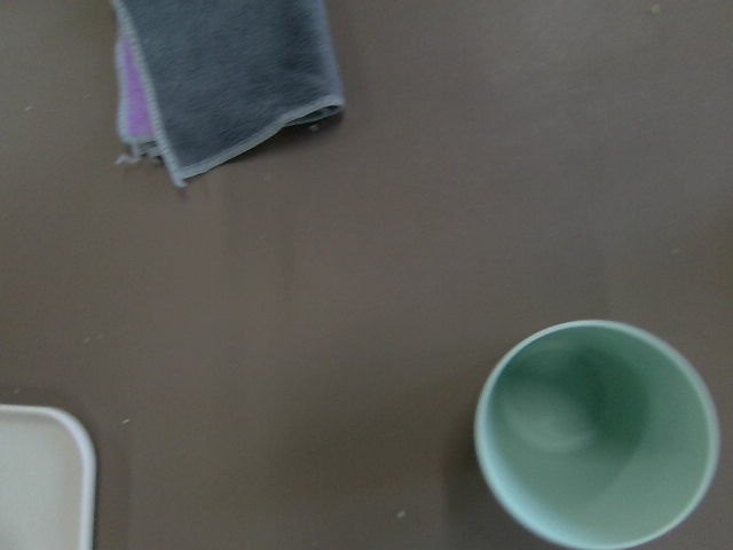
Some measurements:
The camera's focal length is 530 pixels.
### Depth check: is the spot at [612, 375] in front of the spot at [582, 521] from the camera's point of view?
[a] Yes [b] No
b

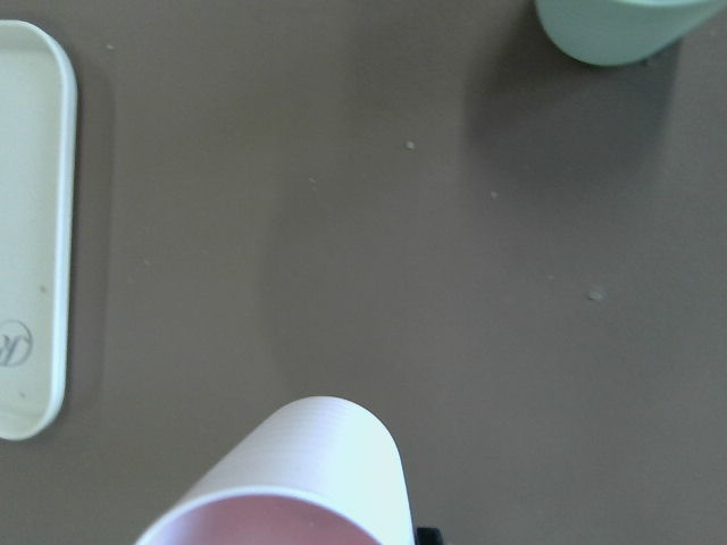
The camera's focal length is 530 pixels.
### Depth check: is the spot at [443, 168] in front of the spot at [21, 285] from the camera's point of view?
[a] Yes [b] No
a

